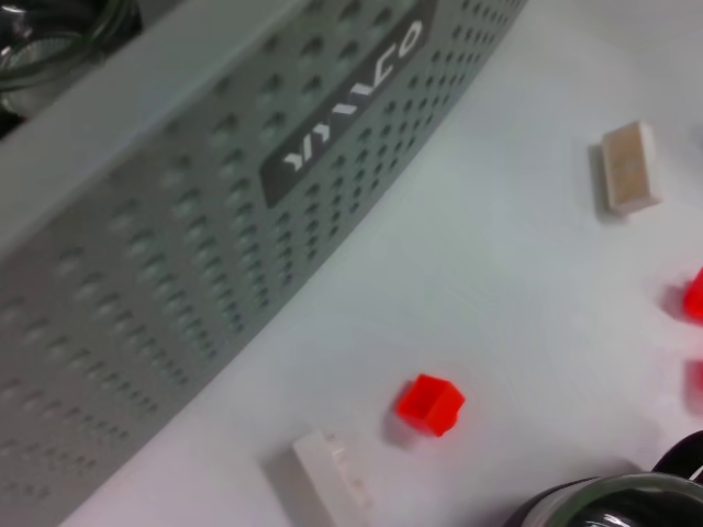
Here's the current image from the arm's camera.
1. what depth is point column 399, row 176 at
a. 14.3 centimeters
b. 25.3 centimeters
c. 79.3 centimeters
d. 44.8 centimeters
b.
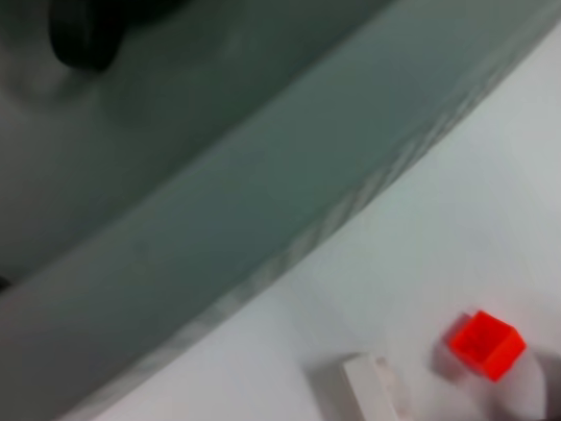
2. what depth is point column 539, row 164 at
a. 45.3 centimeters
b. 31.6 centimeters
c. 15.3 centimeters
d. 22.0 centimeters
d.
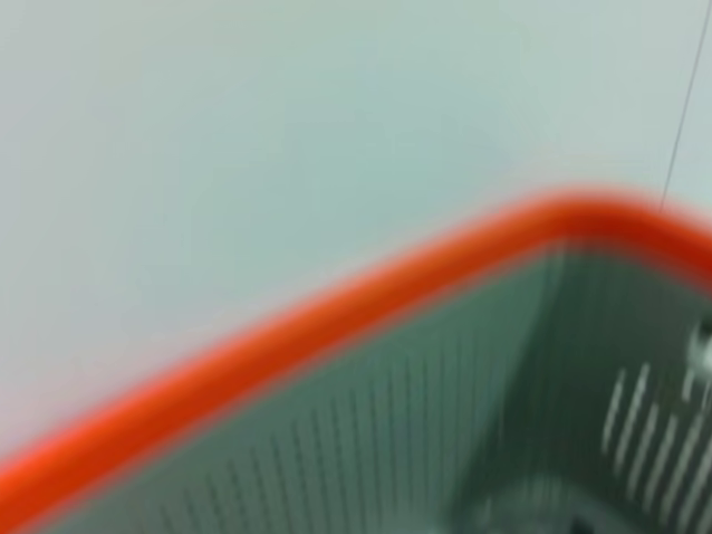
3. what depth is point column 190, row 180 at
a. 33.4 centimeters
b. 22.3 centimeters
b.
